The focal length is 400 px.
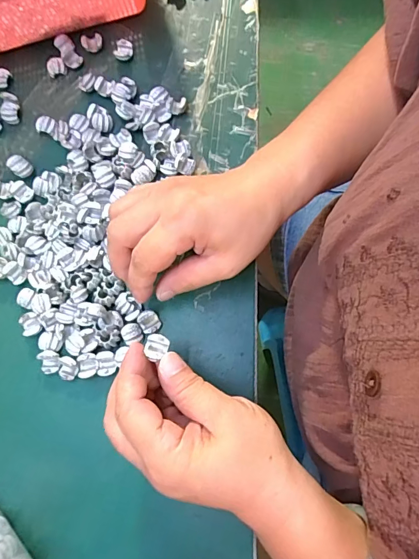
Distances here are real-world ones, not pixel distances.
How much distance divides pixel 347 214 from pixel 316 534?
0.567 feet

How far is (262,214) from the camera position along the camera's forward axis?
0.248 m

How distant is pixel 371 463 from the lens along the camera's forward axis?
186mm

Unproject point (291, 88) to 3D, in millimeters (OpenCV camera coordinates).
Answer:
(247, -570, 1187)

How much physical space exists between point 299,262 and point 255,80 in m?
0.188

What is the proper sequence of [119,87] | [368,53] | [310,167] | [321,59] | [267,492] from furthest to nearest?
[321,59]
[119,87]
[368,53]
[310,167]
[267,492]

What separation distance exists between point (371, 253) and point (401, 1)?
180 millimetres

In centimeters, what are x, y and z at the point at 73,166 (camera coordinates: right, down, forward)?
(-11.0, -9.1, 32.8)

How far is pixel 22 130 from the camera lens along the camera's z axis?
353mm

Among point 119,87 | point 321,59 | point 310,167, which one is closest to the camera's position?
point 310,167

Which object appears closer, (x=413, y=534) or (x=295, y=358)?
(x=413, y=534)

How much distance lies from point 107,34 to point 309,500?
15.75 inches

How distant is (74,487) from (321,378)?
186mm

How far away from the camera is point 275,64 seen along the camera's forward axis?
1.223 meters

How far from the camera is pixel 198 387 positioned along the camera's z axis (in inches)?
9.09

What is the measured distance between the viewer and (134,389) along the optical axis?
0.721ft

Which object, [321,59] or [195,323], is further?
[321,59]

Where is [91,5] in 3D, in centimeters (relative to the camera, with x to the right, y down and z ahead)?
(-9.9, -23.1, 34.2)

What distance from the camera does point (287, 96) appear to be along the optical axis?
117.3 cm

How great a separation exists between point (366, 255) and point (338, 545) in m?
0.154

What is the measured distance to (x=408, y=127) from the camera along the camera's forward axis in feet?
0.659

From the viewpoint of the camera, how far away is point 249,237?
0.816 feet

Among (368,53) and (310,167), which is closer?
(310,167)
